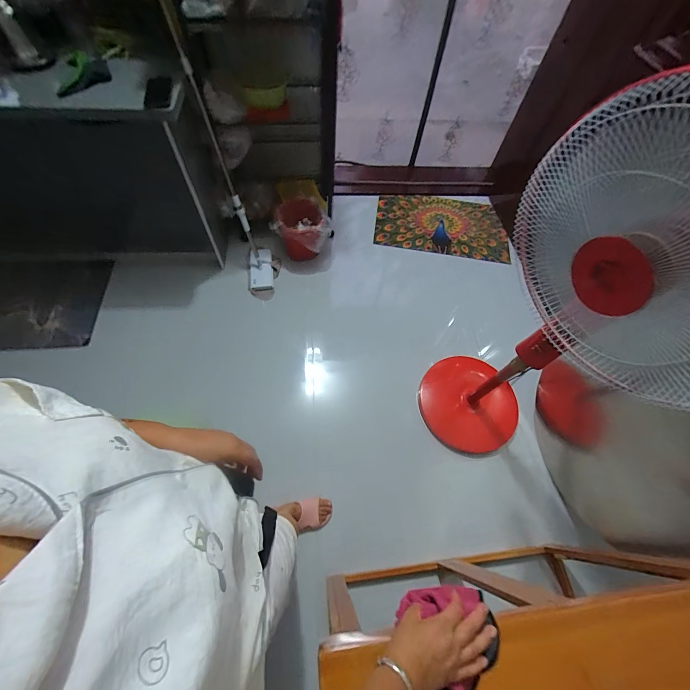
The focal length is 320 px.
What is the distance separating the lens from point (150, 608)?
18.4 cm

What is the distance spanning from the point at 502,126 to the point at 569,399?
1891 millimetres

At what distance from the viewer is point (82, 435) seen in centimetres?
23.5

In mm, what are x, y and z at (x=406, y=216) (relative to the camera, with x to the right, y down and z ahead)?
(392, -814, 2060)

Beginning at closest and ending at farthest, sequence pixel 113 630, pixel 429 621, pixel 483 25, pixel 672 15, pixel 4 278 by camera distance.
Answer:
pixel 113 630 → pixel 429 621 → pixel 672 15 → pixel 4 278 → pixel 483 25

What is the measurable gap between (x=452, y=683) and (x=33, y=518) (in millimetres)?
558

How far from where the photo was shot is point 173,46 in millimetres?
1232

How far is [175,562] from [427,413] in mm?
1682

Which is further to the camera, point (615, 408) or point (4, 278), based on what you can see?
point (4, 278)

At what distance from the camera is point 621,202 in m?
0.592

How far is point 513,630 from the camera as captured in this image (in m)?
0.490

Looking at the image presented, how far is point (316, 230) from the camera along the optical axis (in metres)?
1.629

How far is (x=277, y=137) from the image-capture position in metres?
1.719

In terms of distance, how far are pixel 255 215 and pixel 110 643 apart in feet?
6.161

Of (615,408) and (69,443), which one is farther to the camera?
(615,408)

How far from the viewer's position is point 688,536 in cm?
120.8

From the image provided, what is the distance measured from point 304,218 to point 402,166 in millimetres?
1204

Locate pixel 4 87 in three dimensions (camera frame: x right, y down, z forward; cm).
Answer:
(-139.2, -105.4, 132.6)

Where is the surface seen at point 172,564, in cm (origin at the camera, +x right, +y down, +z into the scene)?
(-11.0, 14.0, 20.7)

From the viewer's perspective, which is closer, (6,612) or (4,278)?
(6,612)

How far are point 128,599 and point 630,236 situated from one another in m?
0.717

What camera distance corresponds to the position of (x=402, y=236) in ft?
6.638

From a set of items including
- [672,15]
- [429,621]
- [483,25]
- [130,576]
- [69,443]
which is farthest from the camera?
[483,25]
